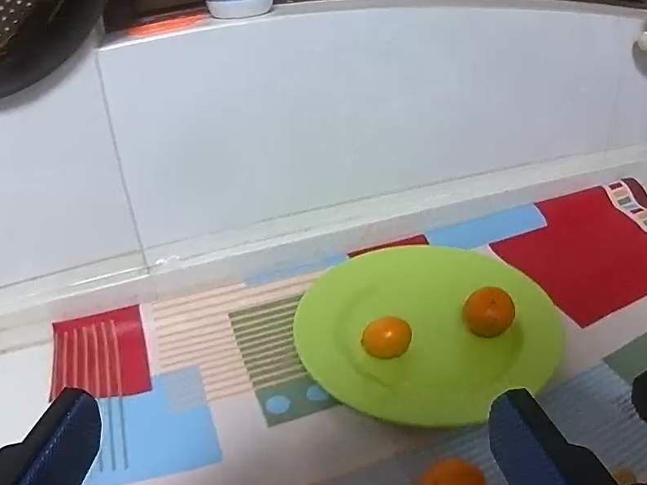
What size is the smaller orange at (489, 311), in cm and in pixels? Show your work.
Real size ≈ 4.0 cm
Edge pixels: (489, 286), (489, 337)
Size in the image = 337 - 286 = 51 px
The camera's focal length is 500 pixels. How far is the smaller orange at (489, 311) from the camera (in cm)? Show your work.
Depth = focal length * real size / size in the image = 500 * 4.0 / 51 = 39.2 cm
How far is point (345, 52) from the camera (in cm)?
40.9
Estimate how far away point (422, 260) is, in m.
0.464
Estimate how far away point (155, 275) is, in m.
0.443
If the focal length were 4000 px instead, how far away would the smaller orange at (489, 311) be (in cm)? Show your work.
Depth = focal length * real size / size in the image = 4000 * 4.0 / 51 = 313.7 cm
